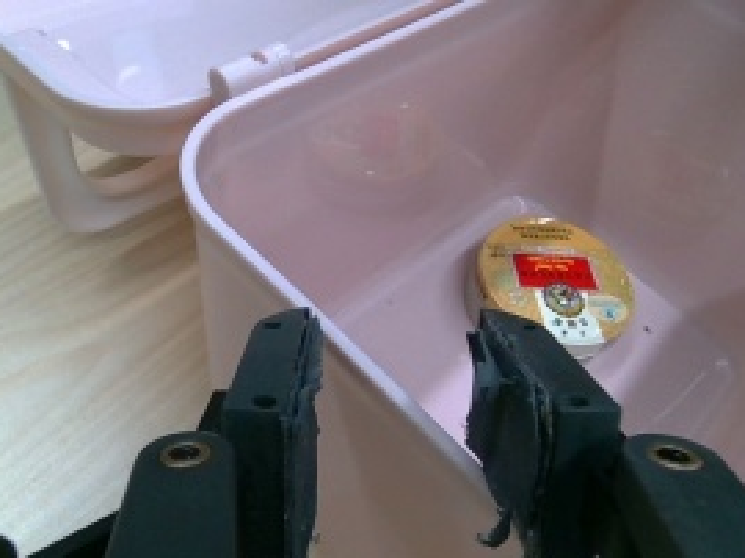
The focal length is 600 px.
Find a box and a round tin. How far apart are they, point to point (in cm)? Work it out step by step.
Box: pixel (696, 125), depth ≈ 24.6 cm
Round tin: pixel (550, 272), depth ≈ 25.9 cm
Offset across the image ≈ 8.2 cm
Depth offset = 25.9 - 24.6 = 1.3 cm
Distance = √(offset across the image² + depth offset²) = √(8.2² + 1.3²) = 8.3 cm
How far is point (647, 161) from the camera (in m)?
0.27
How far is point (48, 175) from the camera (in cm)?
21.7
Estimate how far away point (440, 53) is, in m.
0.20
